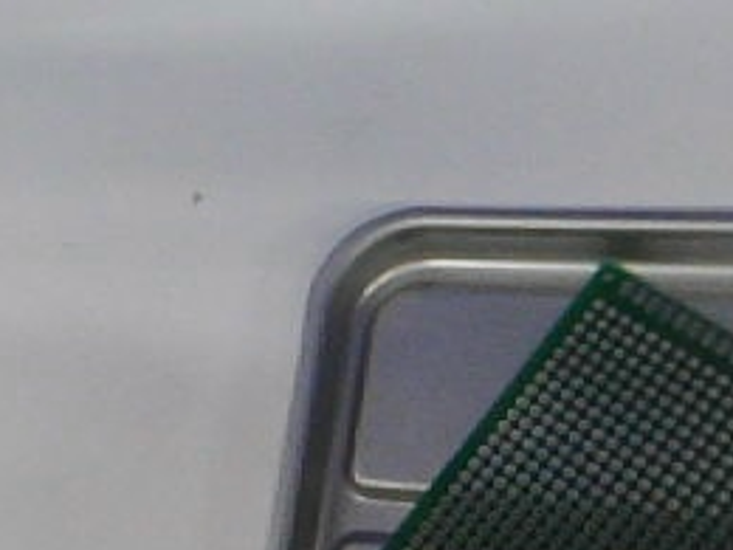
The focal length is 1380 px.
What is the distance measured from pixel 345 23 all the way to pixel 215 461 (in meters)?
0.090

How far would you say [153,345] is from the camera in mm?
254

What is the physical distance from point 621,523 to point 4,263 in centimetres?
12.9

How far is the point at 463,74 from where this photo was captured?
0.261 meters

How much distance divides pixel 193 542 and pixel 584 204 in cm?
8.9

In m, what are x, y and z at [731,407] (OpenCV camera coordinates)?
(0.056, 0.021, 0.219)

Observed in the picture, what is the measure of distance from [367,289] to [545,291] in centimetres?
3.1

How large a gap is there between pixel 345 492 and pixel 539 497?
1.27 inches

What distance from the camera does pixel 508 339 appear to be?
234mm

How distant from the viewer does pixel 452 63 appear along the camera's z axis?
26.3 cm

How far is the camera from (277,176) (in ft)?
0.861

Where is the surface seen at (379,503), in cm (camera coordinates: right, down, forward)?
(0.2, 3.7, 22.8)

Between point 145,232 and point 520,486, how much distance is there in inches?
3.53

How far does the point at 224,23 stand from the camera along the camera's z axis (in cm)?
28.1

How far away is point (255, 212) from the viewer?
26.1cm

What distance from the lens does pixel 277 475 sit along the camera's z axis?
23.8 centimetres

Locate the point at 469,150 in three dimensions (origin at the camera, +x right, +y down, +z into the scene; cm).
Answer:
(1.9, -2.3, 25.4)

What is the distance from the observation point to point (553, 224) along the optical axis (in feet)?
0.762
